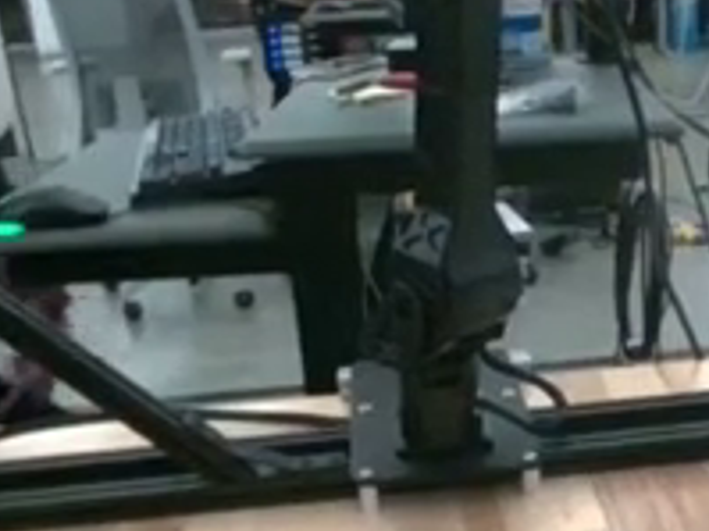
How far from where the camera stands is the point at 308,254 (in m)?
1.247

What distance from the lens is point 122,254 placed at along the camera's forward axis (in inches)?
49.22

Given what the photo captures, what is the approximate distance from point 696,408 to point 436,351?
215 mm

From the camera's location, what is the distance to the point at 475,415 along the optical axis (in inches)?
30.08

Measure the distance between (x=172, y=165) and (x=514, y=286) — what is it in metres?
0.747

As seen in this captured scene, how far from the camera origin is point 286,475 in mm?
759

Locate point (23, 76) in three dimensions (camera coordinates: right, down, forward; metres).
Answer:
(-1.267, -0.716, 4.854)

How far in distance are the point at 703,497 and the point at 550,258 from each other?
2900 mm

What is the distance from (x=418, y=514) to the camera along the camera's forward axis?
0.725m

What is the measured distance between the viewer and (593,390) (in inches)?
33.97

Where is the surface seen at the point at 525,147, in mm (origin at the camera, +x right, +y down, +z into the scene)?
(178, -118, 1197)

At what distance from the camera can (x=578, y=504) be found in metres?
0.716

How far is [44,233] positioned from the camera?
1.277 meters

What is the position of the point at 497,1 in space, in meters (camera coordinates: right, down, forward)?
(0.082, -0.146, 0.664)

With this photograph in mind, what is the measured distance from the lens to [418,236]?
700 millimetres
